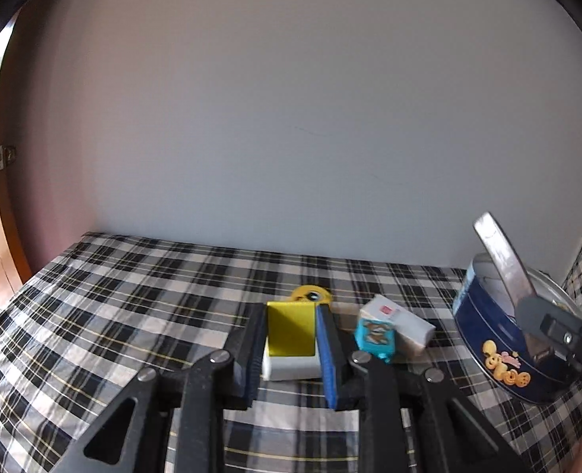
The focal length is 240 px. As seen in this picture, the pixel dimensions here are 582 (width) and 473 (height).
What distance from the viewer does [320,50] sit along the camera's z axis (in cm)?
26.7

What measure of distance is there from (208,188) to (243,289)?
166 mm

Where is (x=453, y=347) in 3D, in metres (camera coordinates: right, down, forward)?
(0.189, 0.126, 0.214)

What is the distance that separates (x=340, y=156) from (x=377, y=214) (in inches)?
4.16

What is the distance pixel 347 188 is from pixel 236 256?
194mm

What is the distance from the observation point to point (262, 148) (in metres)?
0.329

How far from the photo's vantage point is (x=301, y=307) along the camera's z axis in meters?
0.114

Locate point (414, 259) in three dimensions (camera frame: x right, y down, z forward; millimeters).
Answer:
(216, 39, 387)

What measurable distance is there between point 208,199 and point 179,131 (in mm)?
120

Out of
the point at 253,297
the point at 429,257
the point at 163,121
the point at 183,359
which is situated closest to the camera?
the point at 183,359

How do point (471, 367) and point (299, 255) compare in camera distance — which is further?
point (299, 255)

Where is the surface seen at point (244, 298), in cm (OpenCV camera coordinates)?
(-5.5, 7.2, 27.6)

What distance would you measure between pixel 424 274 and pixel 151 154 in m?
0.490

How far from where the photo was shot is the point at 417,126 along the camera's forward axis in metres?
0.302

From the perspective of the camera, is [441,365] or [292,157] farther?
[292,157]

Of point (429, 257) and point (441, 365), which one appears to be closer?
point (441, 365)

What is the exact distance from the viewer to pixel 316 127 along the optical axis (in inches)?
12.40

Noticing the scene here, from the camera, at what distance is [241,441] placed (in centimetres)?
12.4

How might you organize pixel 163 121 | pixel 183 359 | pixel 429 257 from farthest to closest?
pixel 429 257
pixel 163 121
pixel 183 359

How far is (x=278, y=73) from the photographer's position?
285mm

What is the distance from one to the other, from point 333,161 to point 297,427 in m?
0.319

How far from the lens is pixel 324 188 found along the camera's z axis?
1.145ft

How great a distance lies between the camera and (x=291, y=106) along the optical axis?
0.997 feet
